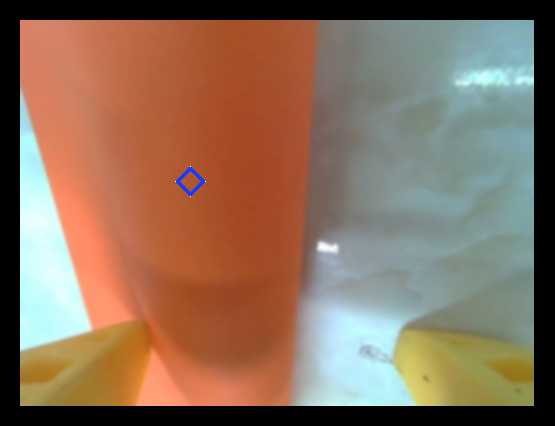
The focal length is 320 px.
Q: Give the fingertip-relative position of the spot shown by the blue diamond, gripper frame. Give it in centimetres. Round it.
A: 2 centimetres left, 5 centimetres up, 1 centimetre back.
